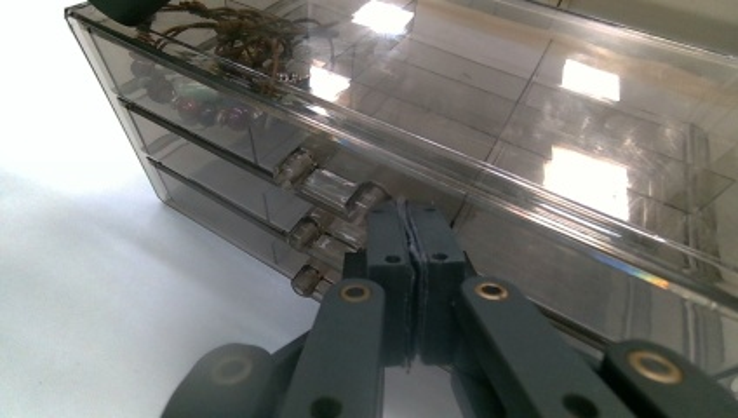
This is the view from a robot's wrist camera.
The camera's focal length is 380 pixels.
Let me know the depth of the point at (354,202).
9.3 centimeters

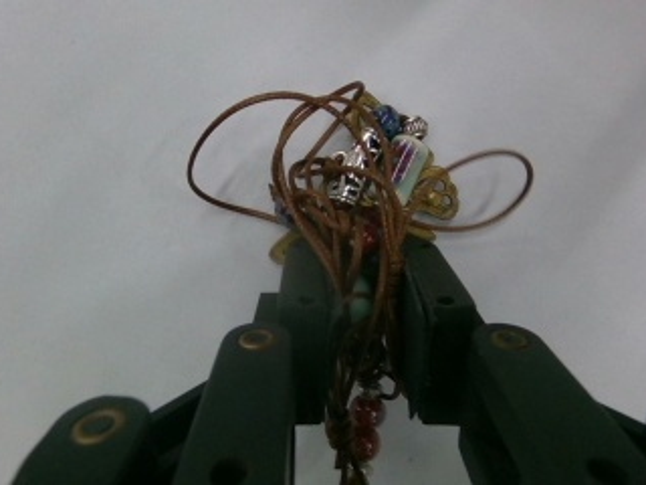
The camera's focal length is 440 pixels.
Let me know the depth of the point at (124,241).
11.0 centimeters

